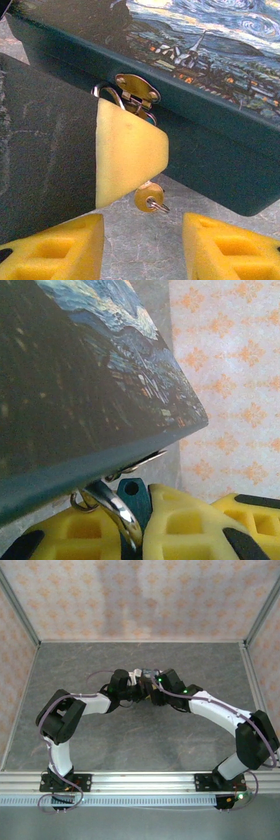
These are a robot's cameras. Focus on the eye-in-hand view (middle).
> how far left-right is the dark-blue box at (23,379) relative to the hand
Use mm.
Left: 23 mm
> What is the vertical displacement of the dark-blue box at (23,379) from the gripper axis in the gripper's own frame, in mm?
Up: 54 mm
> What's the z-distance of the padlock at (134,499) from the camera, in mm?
79 mm
